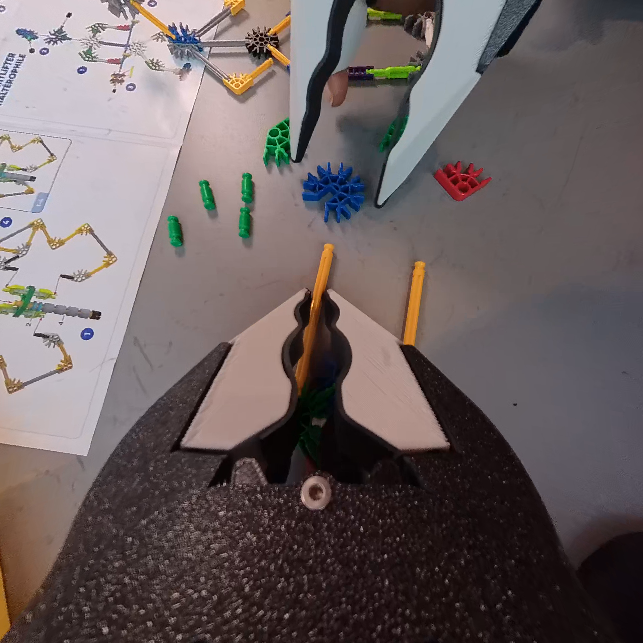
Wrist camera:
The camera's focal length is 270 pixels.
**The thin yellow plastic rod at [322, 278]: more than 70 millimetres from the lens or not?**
Yes

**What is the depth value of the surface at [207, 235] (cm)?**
About 16.3 centimetres

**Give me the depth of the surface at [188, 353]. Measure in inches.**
About 5.8 inches

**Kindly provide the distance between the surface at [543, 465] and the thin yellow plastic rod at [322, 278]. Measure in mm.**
About 149 millimetres

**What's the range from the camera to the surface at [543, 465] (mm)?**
About 137 millimetres

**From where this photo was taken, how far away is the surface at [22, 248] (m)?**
About 0.158 metres

